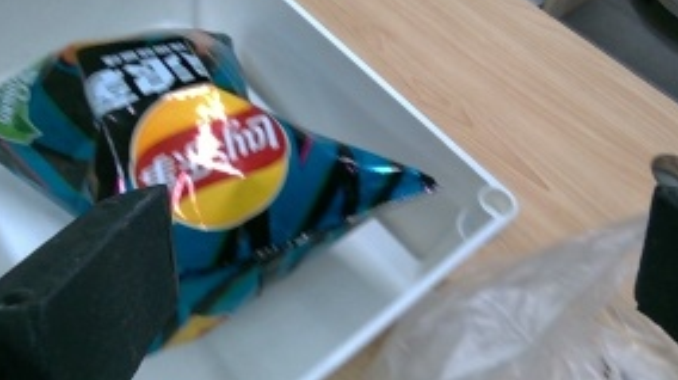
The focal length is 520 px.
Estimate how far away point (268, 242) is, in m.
0.203
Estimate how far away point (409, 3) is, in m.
0.471
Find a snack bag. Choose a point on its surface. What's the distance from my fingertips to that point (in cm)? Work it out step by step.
Where the fingertips would meet: pixel (403, 202), depth ≈ 11.2 cm
Snack bag: pixel (130, 115), depth ≈ 18.9 cm
Forward = object depth − fingertip depth = 18.9 − 11.2 = 7.7 cm
Right of the fingertips ≈ -9.3 cm
Down from the fingertips ≈ -2.7 cm
Straight-line distance = √(forward² + right² + down²) = √(7.7² + (-9.3)² + (-2.7)²) = 12.4 cm
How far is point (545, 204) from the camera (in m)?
0.357
